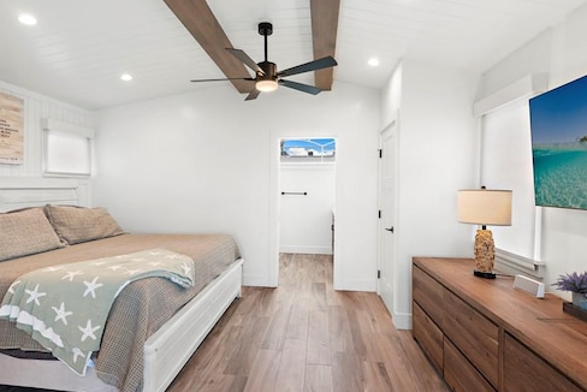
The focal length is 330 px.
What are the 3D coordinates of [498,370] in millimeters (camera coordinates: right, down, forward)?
(982, 837, 1679)

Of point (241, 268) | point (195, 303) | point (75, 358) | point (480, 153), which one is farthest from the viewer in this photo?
point (241, 268)

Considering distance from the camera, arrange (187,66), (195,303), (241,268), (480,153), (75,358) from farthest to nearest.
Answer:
(241,268) > (187,66) > (480,153) > (195,303) > (75,358)

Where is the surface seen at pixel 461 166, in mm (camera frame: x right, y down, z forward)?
(1541, -277, 3135)

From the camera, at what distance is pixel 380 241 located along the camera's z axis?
4252mm

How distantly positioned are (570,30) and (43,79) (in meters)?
4.44

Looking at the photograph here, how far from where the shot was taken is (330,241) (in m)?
6.66

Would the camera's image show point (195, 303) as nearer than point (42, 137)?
Yes

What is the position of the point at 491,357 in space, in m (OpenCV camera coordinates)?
(0.98, 0.80, 1.74)

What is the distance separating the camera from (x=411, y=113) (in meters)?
3.17

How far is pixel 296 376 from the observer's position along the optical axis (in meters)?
2.41

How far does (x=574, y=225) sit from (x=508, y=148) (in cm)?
89

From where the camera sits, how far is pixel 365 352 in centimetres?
280

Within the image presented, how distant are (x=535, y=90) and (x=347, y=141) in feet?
7.63

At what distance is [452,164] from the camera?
3.14 m

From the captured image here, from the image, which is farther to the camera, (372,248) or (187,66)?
(372,248)

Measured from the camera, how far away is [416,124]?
10.4ft

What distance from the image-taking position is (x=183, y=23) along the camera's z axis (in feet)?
8.08

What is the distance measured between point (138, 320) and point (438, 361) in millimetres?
2029

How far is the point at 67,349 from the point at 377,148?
3712mm

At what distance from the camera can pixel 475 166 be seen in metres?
3.10

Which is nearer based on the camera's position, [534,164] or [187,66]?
[534,164]

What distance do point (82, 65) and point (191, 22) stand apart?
58.8 inches
